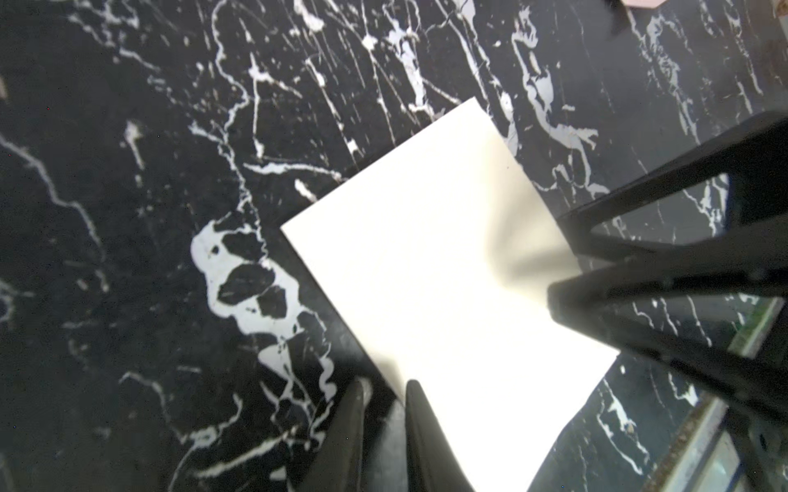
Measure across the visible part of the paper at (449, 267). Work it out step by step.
Real size ≈ 14.1 cm
Opposite edges: (377, 161), (560, 431)
Size in the image = √((560 − 377)² + (431 − 161)²) = 326 px
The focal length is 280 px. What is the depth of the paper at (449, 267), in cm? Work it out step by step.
Distance = focal length × real size ÷ size in the image = 280 × 14.1 ÷ 326 = 12.1 cm
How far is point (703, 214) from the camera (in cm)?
19.2
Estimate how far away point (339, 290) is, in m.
0.099
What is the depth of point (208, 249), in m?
0.087
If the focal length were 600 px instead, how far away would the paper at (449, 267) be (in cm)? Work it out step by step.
Distance = focal length × real size ÷ size in the image = 600 × 14.1 ÷ 326 = 26.0 cm
